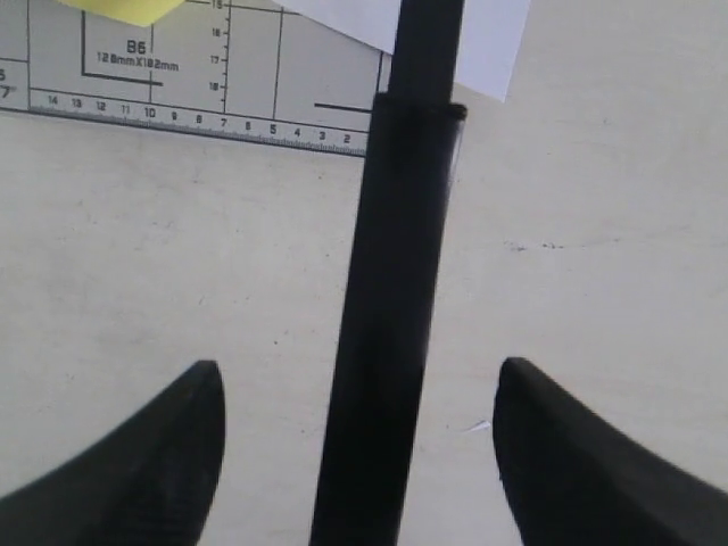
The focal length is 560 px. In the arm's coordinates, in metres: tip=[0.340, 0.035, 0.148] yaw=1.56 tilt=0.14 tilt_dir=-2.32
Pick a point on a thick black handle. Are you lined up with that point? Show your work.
Thick black handle: pixel (387, 341)
Spot straight below the gripper: (359, 397)
Error right in the picture ≈ 0.006 m
Error up in the picture ≈ 0.017 m
Picture right, in the arm's axes = (cos(yaw), sin(yaw)) = (cos(1.56), sin(1.56)) = (0.011, 1.000)
Picture up, in the arm's axes = (-sin(yaw), cos(yaw)) = (-1.000, 0.011)
Move = error right × picture right + error up × picture up = 0.006 × (0.011, 1.000) + 0.017 × (-1.000, 0.011) = (-0.017, 0.006) m
New position = tip + move = (0.340, 0.035) + (-0.017, 0.006) = (0.323, 0.041) m
Length of the move = √((-0.017)² + 0.006²) = 0.018 m
Lined up (within 0.02 m)? 0.018 < 0.02, so yes
